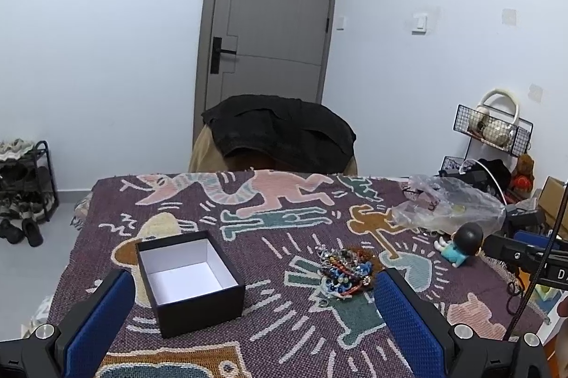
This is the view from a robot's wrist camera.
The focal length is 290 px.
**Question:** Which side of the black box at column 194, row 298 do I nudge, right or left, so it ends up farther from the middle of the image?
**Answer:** Right

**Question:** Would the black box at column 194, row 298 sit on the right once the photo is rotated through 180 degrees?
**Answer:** Yes

